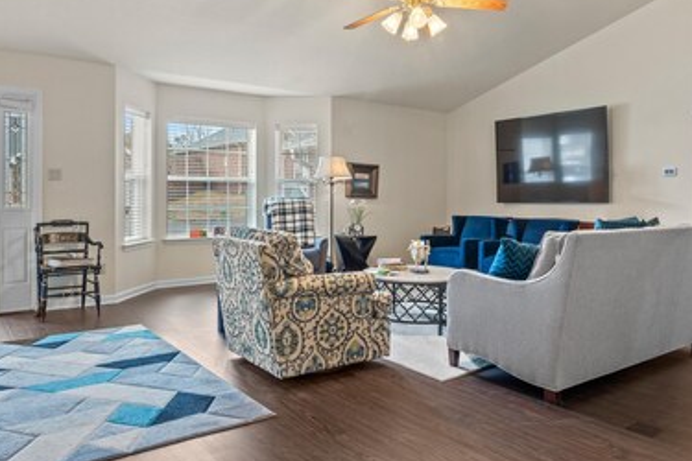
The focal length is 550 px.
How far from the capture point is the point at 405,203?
319 inches

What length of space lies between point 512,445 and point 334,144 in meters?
5.13

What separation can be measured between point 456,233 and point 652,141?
8.13 feet

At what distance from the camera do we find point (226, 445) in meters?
2.67

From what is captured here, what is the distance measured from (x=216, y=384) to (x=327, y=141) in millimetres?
4390

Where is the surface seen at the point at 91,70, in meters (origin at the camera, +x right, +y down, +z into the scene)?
(-2.66, -1.68, 5.61)

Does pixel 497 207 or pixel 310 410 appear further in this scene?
pixel 497 207

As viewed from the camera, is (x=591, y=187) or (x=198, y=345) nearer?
(x=198, y=345)

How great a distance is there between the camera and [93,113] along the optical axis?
18.5ft

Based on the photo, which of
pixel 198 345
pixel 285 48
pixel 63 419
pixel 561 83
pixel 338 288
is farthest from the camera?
pixel 561 83

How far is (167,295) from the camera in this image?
627 centimetres

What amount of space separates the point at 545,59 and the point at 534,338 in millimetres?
5113

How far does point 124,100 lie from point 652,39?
5.94m

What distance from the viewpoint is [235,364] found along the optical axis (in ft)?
12.6

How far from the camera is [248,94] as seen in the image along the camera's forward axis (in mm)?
7185

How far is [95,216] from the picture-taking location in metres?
5.76

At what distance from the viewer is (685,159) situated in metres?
5.92

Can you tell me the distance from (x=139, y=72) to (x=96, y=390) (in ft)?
12.9

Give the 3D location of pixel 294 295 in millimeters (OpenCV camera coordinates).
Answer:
(-321, 394, 3438)

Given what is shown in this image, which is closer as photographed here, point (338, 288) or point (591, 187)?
point (338, 288)

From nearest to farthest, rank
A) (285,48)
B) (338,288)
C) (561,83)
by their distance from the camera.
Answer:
(338,288), (285,48), (561,83)

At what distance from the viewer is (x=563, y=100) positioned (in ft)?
22.9

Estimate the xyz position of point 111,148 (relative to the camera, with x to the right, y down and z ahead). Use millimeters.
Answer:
(-2497, -887, 5786)
